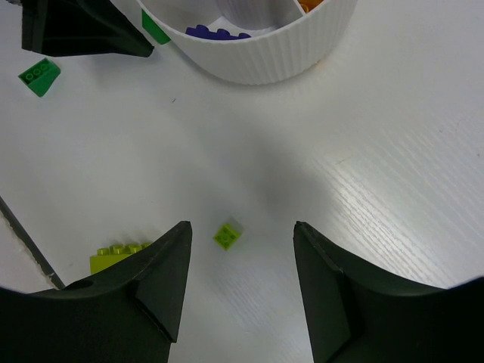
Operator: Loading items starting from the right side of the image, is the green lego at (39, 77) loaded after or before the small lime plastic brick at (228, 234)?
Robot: After
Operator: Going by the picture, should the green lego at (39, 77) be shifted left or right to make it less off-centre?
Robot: Right
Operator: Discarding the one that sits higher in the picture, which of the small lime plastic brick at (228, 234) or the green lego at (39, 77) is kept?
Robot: The small lime plastic brick
